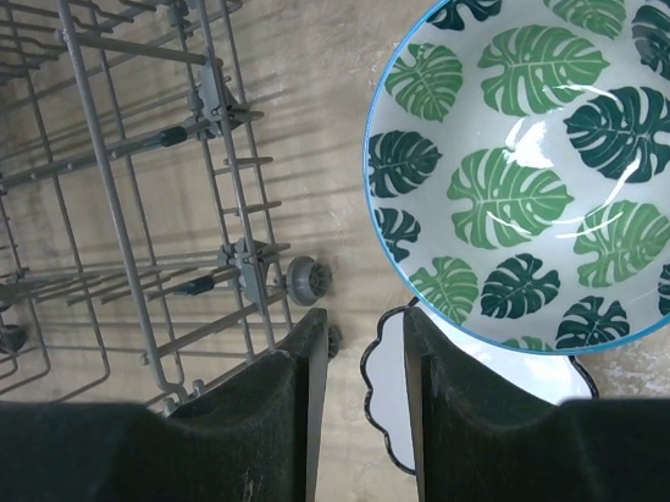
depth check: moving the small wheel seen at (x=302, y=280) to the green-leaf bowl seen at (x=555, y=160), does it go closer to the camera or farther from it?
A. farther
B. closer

B

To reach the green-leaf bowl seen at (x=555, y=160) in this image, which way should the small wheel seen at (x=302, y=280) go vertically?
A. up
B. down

A

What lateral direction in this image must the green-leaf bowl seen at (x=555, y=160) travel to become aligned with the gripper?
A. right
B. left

B

